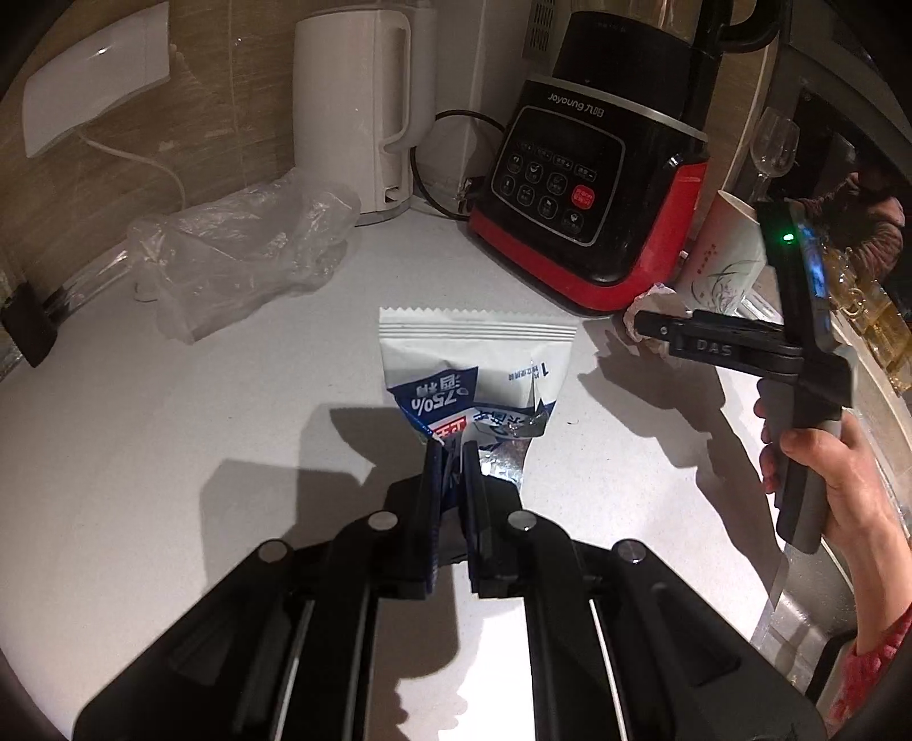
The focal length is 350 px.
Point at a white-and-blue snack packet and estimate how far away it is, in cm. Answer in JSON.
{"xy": [483, 377], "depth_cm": 11.1}
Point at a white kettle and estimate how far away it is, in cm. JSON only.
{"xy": [378, 73], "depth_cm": 23.4}
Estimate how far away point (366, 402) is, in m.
0.223
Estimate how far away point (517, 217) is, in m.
0.296
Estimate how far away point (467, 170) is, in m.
0.366
